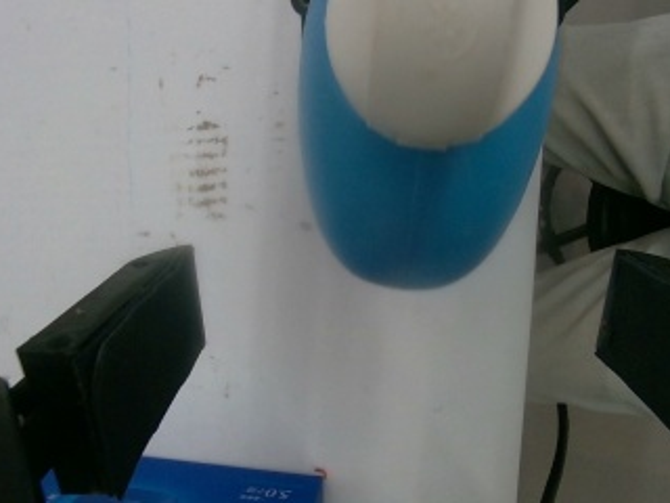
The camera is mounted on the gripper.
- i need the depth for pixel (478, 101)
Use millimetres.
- 60 millimetres
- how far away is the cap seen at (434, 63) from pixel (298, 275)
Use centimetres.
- 28.4 centimetres
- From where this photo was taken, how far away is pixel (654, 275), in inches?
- 3.0 inches
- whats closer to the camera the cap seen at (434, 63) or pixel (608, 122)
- The cap seen at (434, 63)
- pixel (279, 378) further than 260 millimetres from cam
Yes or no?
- Yes
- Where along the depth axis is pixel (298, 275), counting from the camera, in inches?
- 13.2 inches
